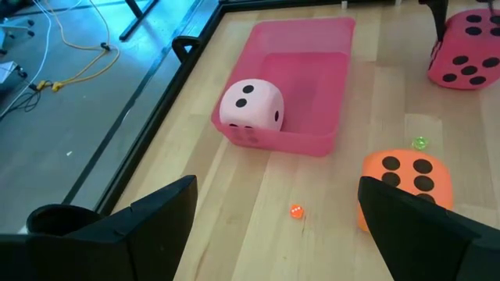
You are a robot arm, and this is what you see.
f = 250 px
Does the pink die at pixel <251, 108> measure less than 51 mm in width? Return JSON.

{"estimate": false}

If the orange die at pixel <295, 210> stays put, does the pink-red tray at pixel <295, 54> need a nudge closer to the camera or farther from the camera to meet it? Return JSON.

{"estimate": "closer"}

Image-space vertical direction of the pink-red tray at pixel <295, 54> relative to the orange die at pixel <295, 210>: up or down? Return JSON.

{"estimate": "up"}

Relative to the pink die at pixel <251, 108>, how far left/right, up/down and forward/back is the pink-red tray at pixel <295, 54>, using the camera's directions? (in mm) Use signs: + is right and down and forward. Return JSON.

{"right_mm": 88, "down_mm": -130, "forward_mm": 155}

